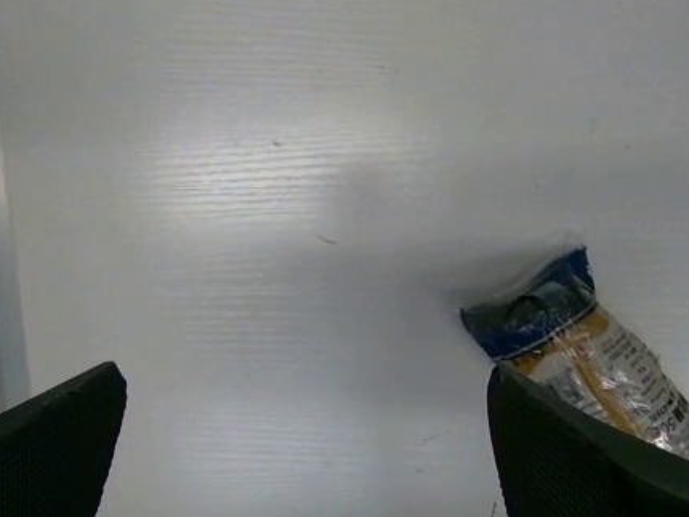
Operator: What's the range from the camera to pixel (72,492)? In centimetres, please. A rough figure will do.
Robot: 12 cm
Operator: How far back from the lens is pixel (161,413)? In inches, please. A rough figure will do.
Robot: 14 in
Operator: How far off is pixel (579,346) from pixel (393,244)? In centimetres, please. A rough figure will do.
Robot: 11 cm
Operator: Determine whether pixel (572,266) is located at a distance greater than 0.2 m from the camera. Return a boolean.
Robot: true
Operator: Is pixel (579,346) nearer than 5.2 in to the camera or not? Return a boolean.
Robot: false
